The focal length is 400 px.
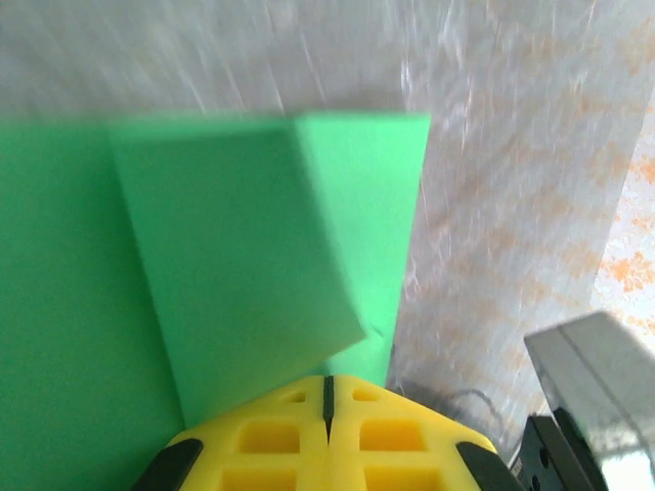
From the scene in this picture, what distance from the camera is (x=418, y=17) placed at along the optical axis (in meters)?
0.086

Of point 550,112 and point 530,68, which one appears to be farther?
point 550,112

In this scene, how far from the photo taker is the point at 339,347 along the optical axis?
9.2 centimetres

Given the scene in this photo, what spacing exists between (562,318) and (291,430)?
391mm

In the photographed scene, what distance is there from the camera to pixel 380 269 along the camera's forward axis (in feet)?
0.315

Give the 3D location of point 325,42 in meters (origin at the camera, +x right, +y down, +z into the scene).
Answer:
(0.001, -0.035, 0.068)

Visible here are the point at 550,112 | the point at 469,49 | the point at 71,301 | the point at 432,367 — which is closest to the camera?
the point at 71,301

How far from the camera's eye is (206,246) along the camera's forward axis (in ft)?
0.200

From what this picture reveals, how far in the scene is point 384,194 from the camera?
89 mm

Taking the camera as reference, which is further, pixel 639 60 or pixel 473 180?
pixel 639 60

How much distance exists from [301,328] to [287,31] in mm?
54

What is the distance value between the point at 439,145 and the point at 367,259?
4.0 centimetres

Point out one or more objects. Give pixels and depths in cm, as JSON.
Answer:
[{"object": "paper", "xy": [235, 256], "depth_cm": 6.6}]

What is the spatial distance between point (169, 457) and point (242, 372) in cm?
1.9

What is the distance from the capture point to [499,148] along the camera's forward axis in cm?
14.1

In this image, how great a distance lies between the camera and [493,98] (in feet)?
0.414

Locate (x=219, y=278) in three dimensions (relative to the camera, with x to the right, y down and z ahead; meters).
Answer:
(-0.016, 0.005, 0.064)

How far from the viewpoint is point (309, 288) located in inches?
3.16
